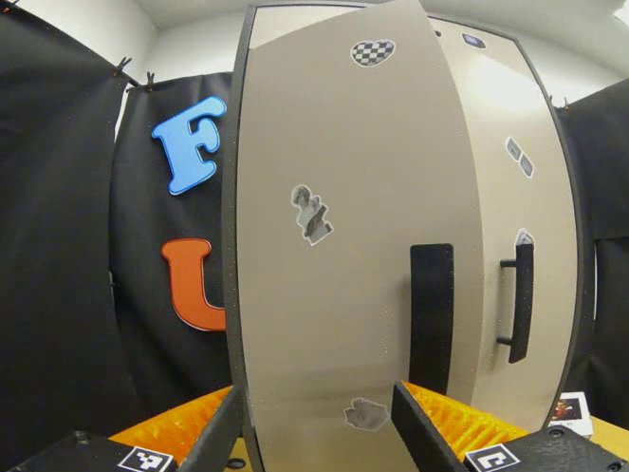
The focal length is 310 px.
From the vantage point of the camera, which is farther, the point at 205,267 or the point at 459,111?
the point at 205,267

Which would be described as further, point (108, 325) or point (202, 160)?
point (202, 160)

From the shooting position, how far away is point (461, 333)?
0.218 metres

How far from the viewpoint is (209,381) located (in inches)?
34.48

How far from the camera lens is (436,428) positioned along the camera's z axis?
8.7 centimetres

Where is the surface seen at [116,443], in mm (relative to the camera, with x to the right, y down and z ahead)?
(-67, 76, 61)

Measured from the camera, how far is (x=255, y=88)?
347 mm

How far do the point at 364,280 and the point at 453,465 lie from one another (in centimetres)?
21.0

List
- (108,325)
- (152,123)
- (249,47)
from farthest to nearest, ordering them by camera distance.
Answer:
(152,123) → (108,325) → (249,47)

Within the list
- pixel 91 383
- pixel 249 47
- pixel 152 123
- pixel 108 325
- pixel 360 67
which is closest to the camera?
pixel 360 67

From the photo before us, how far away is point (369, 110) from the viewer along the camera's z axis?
0.272 meters

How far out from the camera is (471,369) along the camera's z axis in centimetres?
21.1

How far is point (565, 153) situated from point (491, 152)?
0.268 meters

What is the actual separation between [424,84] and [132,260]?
986mm

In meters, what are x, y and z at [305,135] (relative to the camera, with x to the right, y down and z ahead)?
(-0.010, -0.122, 0.307)

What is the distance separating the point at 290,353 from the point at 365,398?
9.6 centimetres

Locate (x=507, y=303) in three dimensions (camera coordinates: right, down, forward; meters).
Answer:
(0.175, 0.066, 0.229)

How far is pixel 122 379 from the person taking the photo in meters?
0.751

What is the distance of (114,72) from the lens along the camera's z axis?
29.58 inches

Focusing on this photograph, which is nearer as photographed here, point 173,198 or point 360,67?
point 360,67

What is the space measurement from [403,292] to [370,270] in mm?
38

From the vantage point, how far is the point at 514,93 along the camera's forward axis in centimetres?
28.9

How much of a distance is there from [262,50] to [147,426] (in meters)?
0.468
